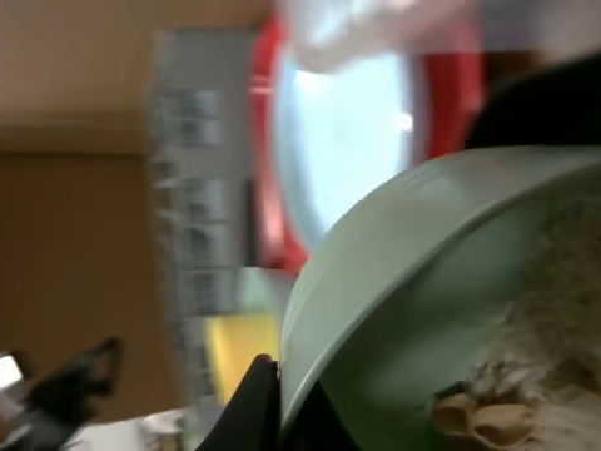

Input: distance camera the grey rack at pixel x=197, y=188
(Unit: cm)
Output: 44 centimetres.
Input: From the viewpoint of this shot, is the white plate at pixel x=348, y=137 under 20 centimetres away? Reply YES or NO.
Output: NO.
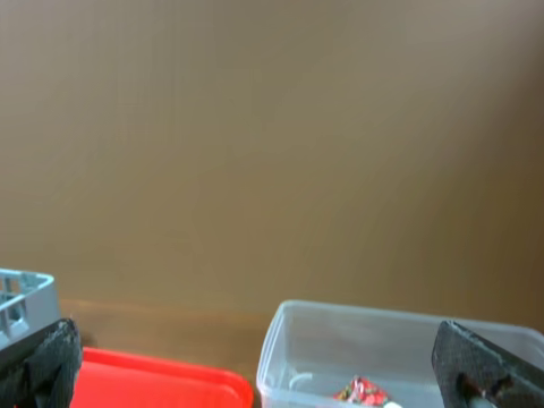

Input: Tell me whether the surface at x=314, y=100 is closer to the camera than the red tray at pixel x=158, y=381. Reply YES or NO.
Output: NO.
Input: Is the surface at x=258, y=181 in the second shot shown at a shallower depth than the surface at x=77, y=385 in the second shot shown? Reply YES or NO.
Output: NO.
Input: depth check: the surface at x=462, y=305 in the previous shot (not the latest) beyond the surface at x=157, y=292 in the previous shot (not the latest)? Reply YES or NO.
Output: NO.
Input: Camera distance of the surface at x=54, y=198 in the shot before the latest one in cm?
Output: 98 centimetres.
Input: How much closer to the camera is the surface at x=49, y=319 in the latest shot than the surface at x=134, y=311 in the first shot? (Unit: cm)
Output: 46 centimetres.
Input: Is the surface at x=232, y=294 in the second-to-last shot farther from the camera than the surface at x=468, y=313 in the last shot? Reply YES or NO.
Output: NO.
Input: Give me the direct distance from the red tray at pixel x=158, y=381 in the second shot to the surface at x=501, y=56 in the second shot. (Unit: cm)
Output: 68 centimetres.
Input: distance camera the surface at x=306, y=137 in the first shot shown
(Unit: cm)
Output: 34 centimetres.
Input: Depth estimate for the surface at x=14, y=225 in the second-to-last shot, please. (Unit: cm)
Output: 94 centimetres.
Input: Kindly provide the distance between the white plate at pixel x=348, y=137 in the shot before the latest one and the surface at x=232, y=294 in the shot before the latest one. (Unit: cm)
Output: 25 centimetres.
